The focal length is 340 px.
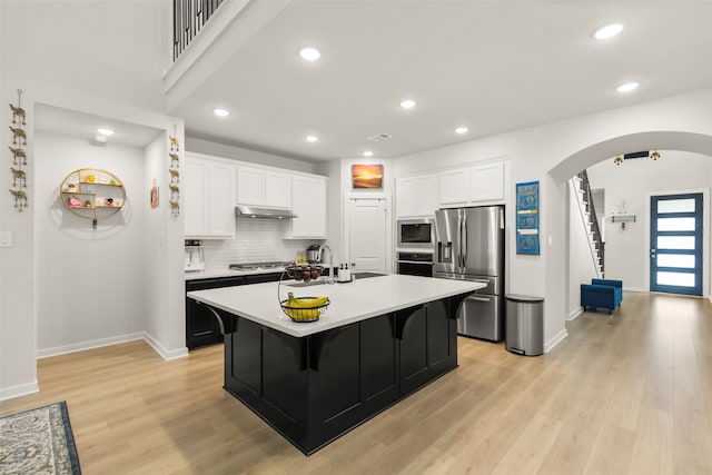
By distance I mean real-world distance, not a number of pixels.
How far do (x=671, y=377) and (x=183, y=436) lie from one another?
431 centimetres

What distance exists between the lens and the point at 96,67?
3305mm

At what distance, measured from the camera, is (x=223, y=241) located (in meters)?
4.85

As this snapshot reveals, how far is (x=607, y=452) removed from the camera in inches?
83.8

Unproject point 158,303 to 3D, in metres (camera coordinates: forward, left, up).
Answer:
(4.02, 2.35, -0.78)

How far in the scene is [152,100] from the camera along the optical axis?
3.68m

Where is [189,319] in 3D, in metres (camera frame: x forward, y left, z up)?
(3.99, 1.97, -0.97)

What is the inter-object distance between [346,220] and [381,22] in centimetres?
370

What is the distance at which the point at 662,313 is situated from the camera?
5930 millimetres

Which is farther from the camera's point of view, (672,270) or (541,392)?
(672,270)

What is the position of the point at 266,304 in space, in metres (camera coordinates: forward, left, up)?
(2.27, 0.60, -0.45)

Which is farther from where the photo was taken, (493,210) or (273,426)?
(493,210)

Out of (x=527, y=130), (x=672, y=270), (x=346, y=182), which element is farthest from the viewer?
(x=672, y=270)

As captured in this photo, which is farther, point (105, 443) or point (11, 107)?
point (11, 107)

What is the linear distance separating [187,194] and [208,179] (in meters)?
0.34

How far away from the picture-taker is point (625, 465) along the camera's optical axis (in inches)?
79.0

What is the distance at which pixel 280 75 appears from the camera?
2.87 metres

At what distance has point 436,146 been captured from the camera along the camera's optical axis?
16.7 feet

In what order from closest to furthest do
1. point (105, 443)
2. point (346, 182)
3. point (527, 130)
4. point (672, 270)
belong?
point (105, 443) < point (527, 130) < point (346, 182) < point (672, 270)

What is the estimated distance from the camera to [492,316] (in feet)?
14.3

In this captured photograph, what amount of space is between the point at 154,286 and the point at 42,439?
2090mm

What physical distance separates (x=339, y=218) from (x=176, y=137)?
2686 mm

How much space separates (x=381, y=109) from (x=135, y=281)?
151 inches
